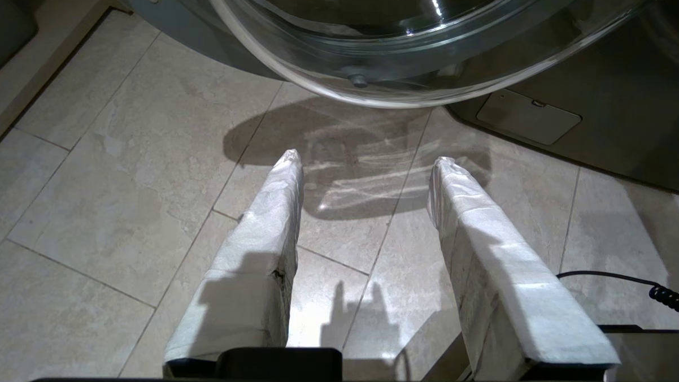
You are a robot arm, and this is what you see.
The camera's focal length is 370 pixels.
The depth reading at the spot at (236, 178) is 78 centimetres.
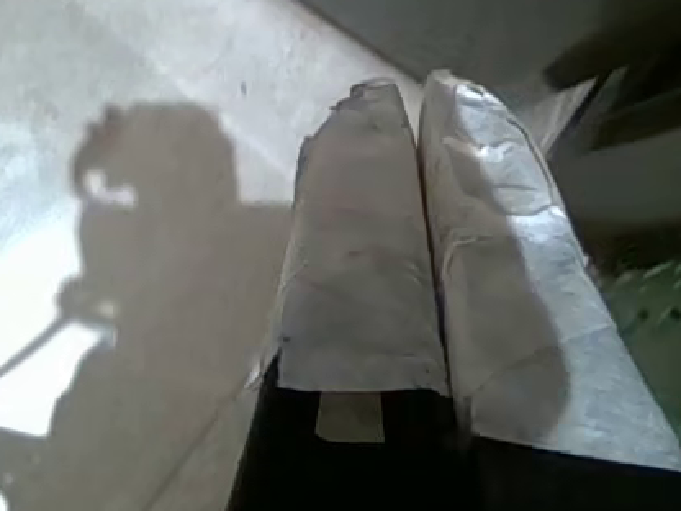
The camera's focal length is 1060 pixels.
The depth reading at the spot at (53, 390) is 64 centimetres.
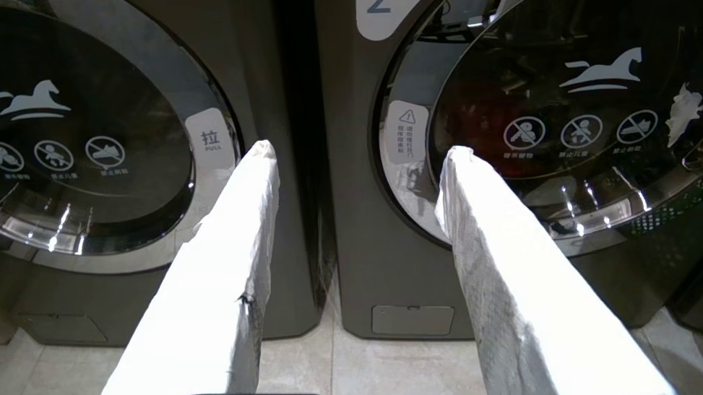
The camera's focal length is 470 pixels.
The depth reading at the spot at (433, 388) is 100 centimetres.
